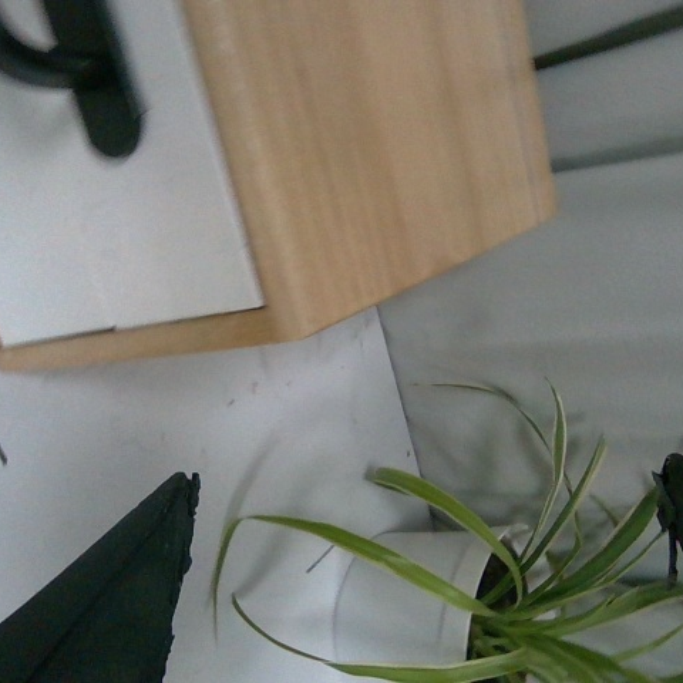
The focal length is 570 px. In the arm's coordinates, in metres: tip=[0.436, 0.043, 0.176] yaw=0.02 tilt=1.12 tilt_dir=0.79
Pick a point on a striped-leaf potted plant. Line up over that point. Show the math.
Striped-leaf potted plant: pixel (393, 613)
Going straight down, the gripper lands: left of the image
Error right in the image ~ 0.305 m
Error up in the image ~ -0.129 m
Image right, in the arm's axes = (cos(yaw), sin(yaw)) = (cos(0.02), sin(0.02)) = (1.000, 0.020)
Image up, in the arm's axes = (-sin(yaw), cos(yaw)) = (-0.020, 1.000)
Move = error right * image right + error up * image up = 0.305 * (1.000, 0.020) + (-0.129) * (-0.020, 1.000) = (0.308, -0.123) m
New position = tip + move = (0.436, 0.043) + (0.308, -0.123) = (0.744, -0.080) m
Length of the move = sqrt(0.308**2 + (-0.123)**2) = 0.332 m
Lined up already (within 0.02 m)? 0.332 >= 0.02, so no
